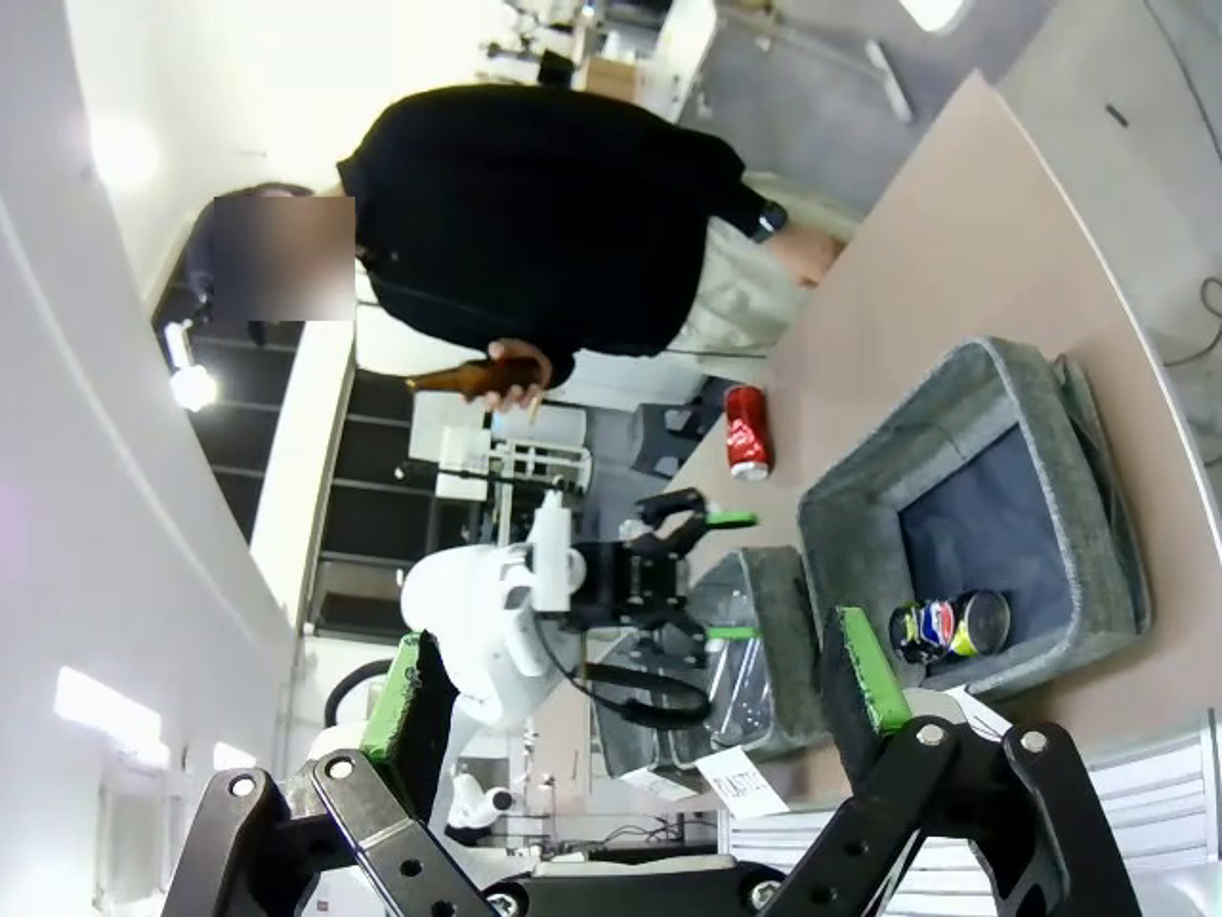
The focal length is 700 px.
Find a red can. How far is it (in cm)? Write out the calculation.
Pixel: (745, 430)
Edges: (746, 386), (751, 478)
Size in pixels = √((751 - 746)² + (478 - 386)²) = 92 px
Real size ≈ 12.7 cm
Depth = focal length · real size / size in pixels = 700 · 12.7 / 92 = 96.6 cm
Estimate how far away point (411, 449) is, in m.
6.503
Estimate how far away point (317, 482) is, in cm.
602.6
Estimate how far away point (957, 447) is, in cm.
53.9
